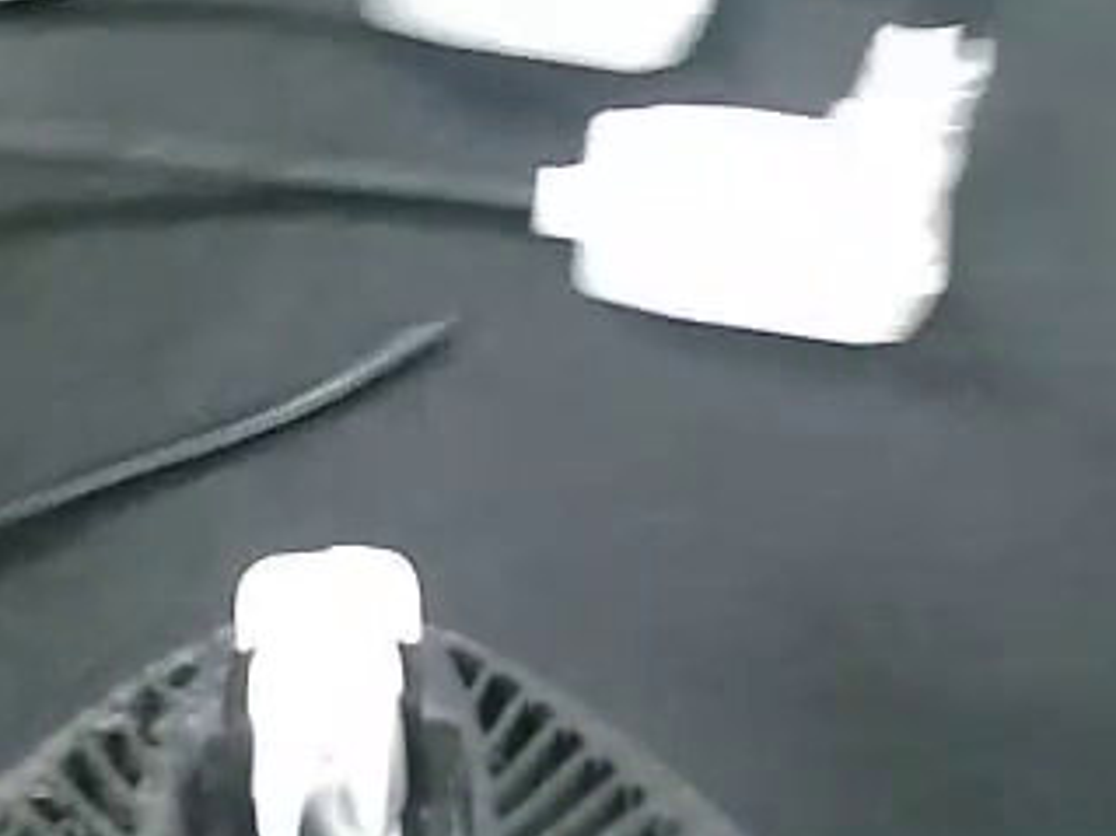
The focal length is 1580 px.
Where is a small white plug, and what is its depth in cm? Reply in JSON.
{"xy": [323, 617], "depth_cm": 12.9}
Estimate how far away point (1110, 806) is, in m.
0.227
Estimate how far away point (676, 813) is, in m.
0.100
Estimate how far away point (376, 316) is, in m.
0.244
